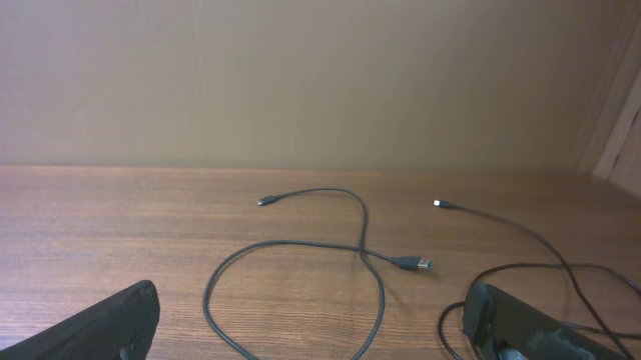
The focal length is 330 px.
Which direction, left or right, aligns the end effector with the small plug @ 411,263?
Right.

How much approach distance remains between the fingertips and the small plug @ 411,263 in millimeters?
Approx. 231 mm.

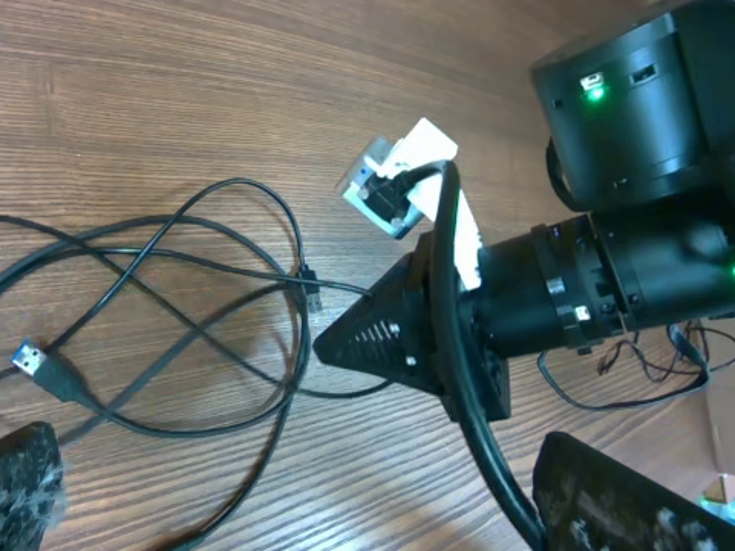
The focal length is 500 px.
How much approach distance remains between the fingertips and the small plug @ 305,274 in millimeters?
Approx. 249 mm.

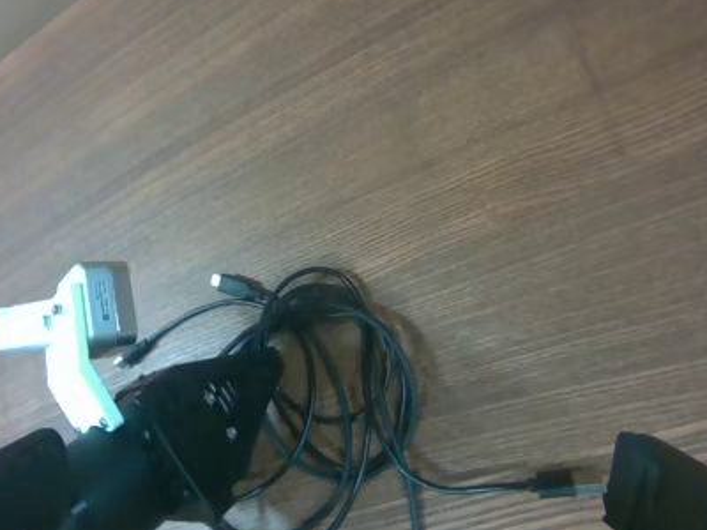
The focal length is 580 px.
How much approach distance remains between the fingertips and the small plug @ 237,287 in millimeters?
Approx. 256 mm.

